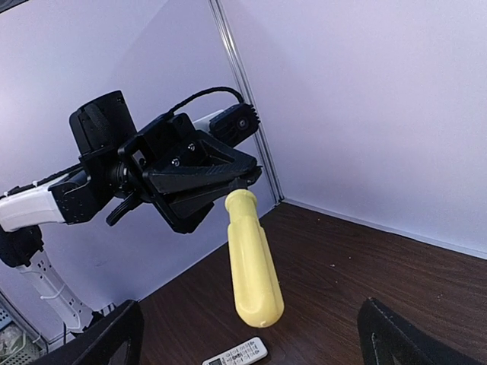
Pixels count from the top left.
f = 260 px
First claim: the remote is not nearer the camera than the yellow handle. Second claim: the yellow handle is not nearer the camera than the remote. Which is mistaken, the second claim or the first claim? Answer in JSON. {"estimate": "the second claim"}
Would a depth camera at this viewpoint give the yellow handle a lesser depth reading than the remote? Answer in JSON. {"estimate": "yes"}
